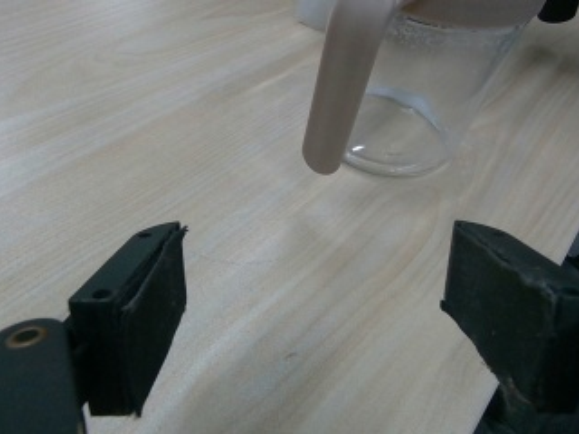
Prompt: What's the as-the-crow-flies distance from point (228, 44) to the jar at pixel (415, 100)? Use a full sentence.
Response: As the crow flies, point (228, 44) to the jar at pixel (415, 100) is 14.9 cm.

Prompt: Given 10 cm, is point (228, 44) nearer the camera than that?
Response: No.

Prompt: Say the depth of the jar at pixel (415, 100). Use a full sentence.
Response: The jar at pixel (415, 100) is at a depth of 16.3 cm.

